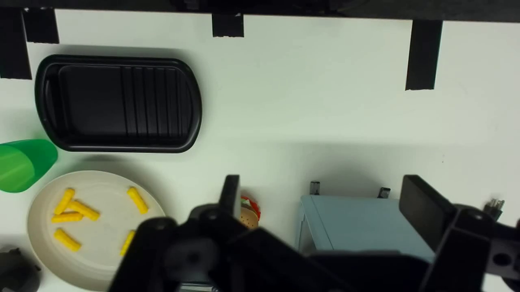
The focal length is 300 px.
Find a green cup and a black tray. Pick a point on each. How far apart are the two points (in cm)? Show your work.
Green cup: at (38, 158), depth ≈ 46.1 cm
Black tray: at (94, 101), depth ≈ 49.5 cm
Difference in the image plane ≈ 11.4 cm
Depth difference = 49.5 - 46.1 = 3.4 cm
Distance = √(difference in the image plane² + depth difference²) = √(11.4² + 3.4²) = 11.9 cm
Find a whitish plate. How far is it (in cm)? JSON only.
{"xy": [103, 232], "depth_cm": 56.6}
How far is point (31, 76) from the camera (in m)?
0.483
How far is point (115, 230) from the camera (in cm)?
56.6
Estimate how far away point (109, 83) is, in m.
0.487
